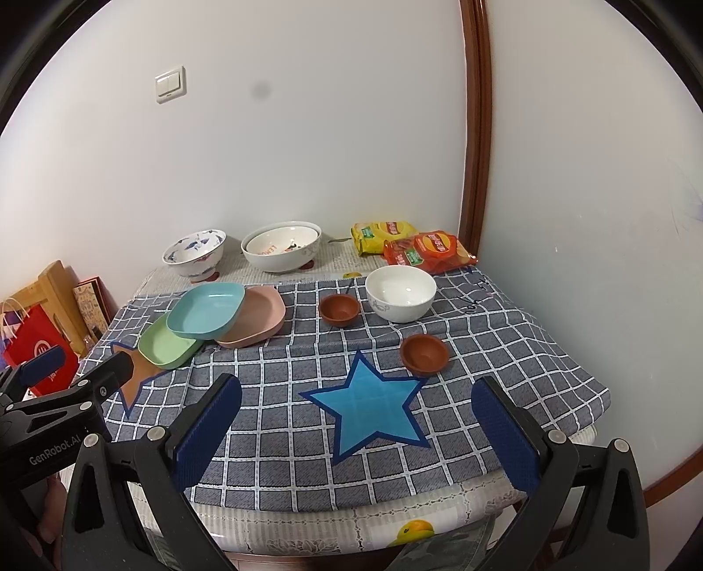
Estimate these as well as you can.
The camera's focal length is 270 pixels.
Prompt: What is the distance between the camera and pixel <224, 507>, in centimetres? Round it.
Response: 21 centimetres

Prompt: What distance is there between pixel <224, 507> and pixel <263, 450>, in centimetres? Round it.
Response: 9 centimetres

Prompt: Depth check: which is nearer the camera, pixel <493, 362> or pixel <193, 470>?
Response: pixel <193, 470>

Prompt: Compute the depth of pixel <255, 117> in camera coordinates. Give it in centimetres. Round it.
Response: 53 centimetres

